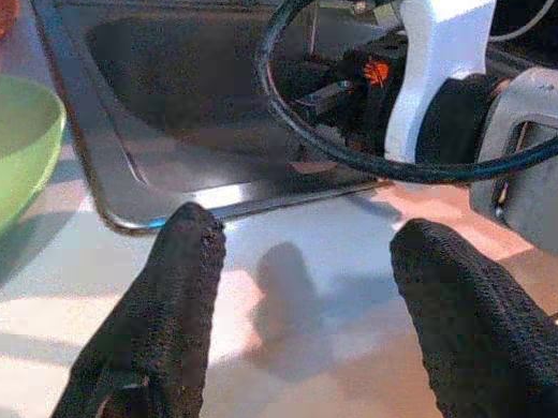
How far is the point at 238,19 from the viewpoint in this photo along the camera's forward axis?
537mm

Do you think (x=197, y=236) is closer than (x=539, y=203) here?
Yes

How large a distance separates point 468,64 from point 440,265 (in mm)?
120

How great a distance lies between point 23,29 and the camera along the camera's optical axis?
1.211 ft

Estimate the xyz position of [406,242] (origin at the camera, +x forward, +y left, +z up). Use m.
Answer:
(0.096, -0.028, -0.008)

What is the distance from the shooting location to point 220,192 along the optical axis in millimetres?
204

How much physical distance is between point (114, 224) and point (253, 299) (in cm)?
6.5

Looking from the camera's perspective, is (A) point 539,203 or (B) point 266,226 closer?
(A) point 539,203

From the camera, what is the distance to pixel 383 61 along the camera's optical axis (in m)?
0.18

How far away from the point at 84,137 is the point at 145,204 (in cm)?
6.9

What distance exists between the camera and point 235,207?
197 millimetres

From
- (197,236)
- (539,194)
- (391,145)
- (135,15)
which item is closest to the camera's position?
(197,236)

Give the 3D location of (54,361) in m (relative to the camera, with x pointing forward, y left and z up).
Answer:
(0.127, 0.067, -0.046)

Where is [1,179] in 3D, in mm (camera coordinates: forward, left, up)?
(178, 115, 12)

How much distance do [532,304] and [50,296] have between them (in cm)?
14.0

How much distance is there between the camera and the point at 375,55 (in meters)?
0.18

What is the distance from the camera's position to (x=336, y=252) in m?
0.19

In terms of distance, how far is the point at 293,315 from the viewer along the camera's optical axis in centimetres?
16.0

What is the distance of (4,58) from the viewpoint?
0.31 metres

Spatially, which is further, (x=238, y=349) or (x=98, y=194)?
(x=98, y=194)

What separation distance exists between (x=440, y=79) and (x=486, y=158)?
0.04 meters

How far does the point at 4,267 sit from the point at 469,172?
0.15 metres

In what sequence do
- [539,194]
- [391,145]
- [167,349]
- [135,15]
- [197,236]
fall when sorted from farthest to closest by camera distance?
[135,15], [391,145], [539,194], [197,236], [167,349]
